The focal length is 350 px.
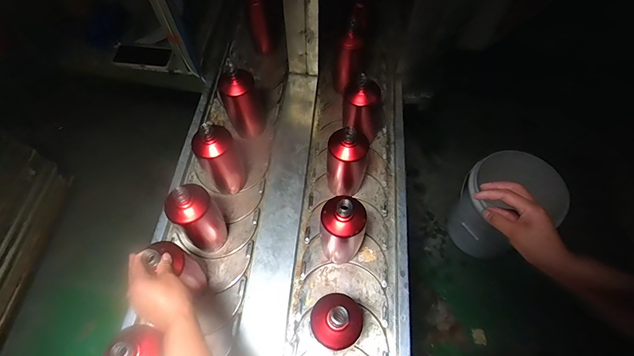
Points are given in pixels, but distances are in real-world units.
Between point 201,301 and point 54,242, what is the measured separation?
3.657ft

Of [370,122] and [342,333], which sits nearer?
[342,333]

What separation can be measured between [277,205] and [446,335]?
92.6 cm

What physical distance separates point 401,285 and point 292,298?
0.713ft

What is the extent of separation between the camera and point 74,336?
138.0 centimetres

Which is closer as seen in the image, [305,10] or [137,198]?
[305,10]

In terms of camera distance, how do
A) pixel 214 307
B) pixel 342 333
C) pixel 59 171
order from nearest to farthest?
pixel 342 333 → pixel 214 307 → pixel 59 171

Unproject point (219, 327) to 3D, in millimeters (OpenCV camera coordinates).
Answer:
(-183, 279, 659)

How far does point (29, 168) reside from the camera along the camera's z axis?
4.379 feet

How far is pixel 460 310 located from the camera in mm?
1337

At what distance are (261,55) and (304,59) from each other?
17.2cm

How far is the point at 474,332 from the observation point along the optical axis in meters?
1.293

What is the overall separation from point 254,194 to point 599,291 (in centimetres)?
63.0

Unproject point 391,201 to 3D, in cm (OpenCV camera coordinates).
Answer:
(17.1, 5.4, 80.8)

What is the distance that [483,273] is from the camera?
1.376 metres

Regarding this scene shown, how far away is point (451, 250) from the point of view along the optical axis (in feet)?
4.751

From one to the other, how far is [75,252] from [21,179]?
13.62 inches

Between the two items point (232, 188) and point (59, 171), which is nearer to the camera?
point (232, 188)

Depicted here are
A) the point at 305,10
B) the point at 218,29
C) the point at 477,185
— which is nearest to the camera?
the point at 305,10

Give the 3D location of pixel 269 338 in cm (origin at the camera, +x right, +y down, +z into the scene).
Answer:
(-8.8, 30.1, 66.1)

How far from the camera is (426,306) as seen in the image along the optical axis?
1.360 m

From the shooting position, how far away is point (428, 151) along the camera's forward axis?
66.18 inches

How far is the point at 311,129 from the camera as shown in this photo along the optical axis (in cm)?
92.1
